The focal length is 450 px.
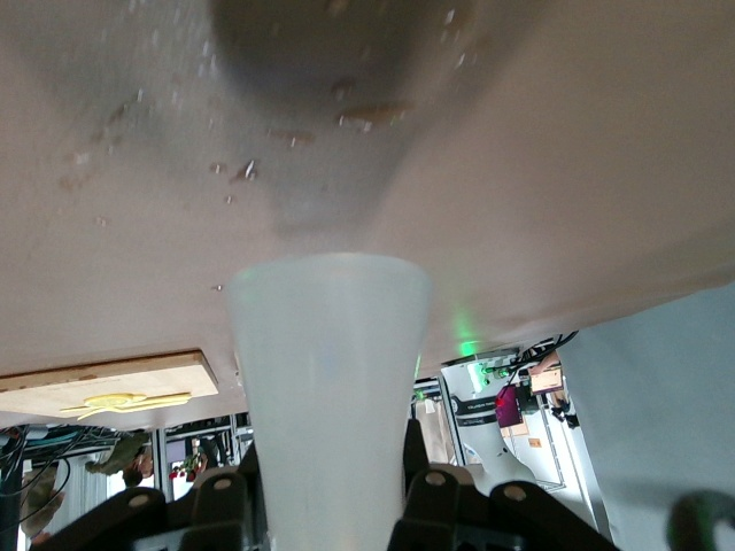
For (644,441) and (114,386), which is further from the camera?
(644,441)

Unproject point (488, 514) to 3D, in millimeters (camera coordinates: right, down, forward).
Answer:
(29, 58, 107)

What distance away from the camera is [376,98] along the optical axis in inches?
6.10

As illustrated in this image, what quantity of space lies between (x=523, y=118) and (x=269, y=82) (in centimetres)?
10.5

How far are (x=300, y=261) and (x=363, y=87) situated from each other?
66 mm

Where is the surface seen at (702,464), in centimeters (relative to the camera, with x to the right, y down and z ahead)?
(110.7, 62.4, 146.8)

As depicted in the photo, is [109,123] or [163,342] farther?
[163,342]

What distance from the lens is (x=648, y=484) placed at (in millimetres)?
1696

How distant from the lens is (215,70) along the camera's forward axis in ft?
0.43

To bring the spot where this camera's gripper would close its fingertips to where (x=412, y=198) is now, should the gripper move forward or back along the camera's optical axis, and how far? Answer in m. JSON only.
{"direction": "forward", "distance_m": 0.071}

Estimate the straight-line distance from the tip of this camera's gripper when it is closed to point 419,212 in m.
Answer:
0.14

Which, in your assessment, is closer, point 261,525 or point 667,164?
point 261,525

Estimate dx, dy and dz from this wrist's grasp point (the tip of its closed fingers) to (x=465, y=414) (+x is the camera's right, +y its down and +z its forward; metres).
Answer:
(0.279, 0.327, 1.083)

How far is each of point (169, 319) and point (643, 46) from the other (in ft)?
1.16

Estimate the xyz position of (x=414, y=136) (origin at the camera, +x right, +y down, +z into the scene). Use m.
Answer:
(0.018, -0.058, 0.181)

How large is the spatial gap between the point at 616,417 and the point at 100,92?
6.947 feet

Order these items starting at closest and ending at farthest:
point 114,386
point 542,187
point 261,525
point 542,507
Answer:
point 542,507 < point 261,525 < point 542,187 < point 114,386

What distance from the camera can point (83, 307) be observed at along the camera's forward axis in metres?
0.30

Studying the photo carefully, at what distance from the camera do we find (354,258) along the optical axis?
0.414 ft

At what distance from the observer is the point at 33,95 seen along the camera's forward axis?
127mm

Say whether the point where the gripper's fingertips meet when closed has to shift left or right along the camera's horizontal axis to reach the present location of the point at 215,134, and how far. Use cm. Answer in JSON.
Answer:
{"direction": "left", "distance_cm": 4.4}

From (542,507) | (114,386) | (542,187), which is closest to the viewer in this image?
(542,507)

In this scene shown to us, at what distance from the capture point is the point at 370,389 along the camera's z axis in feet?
0.41

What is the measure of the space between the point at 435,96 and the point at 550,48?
1.59 inches

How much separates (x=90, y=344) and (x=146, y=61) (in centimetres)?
35.2

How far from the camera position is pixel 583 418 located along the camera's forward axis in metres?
2.02

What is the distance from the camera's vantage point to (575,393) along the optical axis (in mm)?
2053
